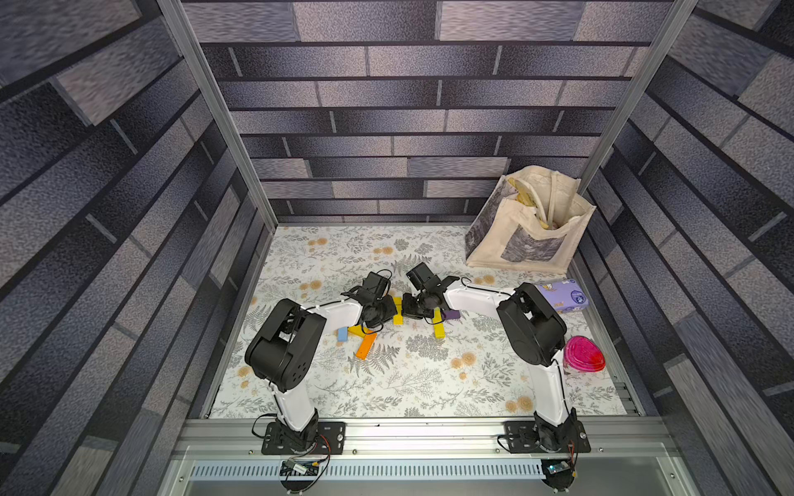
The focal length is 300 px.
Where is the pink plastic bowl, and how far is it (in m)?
(580, 352), 0.798 m
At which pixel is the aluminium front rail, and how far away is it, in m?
(459, 439), 0.769 m
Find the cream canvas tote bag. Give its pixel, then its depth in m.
(527, 222), 0.886 m
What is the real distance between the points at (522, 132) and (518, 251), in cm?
38.7
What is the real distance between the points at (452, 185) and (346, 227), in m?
0.456
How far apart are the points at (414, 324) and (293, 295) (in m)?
0.424
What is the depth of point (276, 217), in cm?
125.1
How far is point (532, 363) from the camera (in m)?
0.557
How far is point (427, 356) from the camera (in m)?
0.894
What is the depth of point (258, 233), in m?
1.191
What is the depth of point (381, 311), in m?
0.843
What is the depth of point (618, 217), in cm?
93.5
